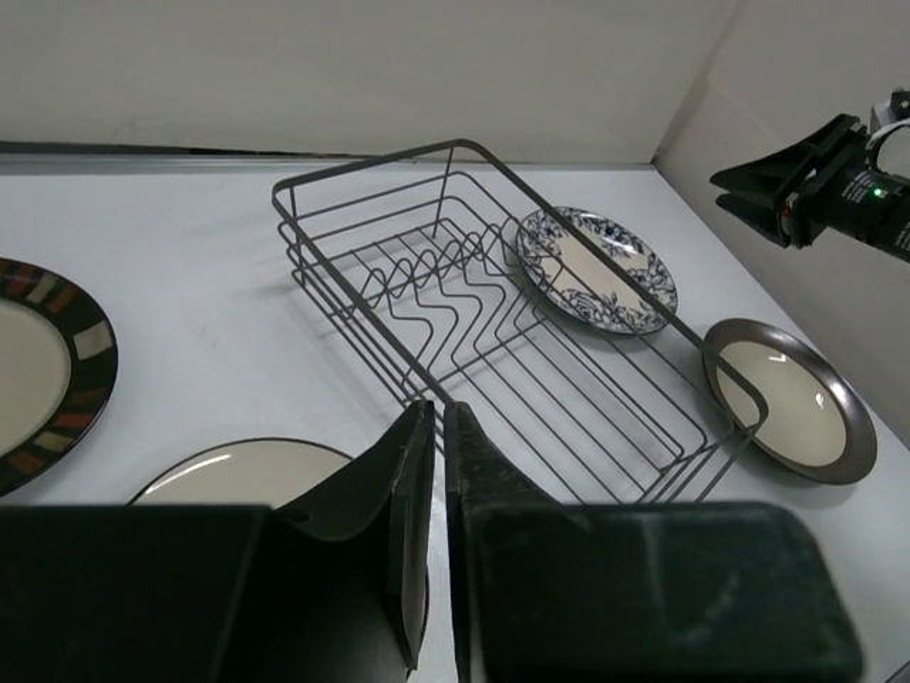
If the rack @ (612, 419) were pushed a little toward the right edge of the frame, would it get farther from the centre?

yes

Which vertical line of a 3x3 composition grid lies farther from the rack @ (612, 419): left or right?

left

